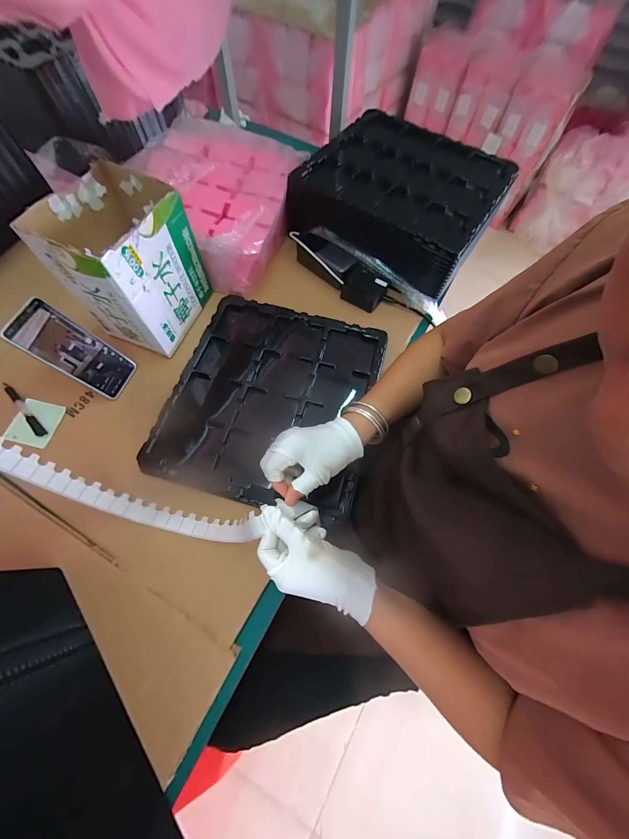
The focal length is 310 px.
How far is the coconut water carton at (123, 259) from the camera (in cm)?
51.7
